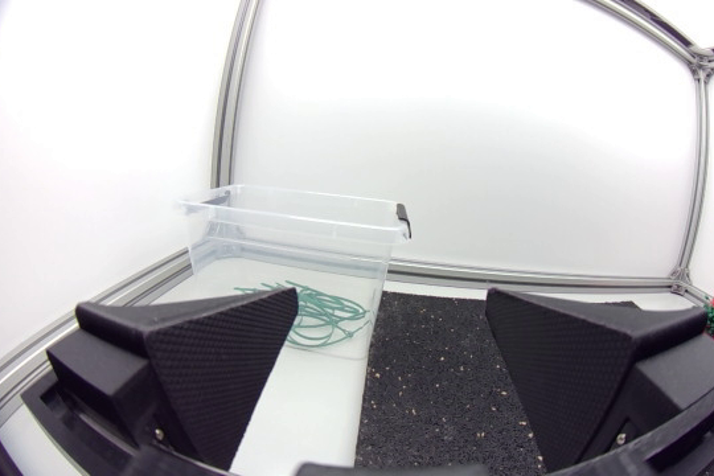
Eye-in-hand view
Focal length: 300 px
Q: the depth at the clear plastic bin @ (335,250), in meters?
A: 0.296 meters
